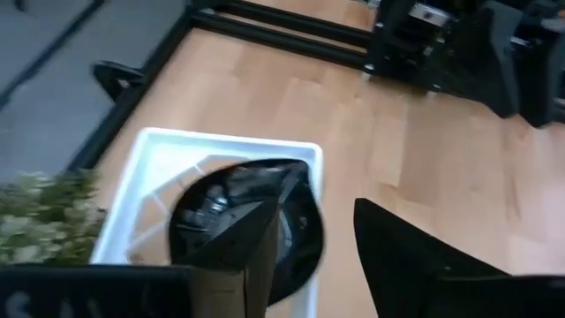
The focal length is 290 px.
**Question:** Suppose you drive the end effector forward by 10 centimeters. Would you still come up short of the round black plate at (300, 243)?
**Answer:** no

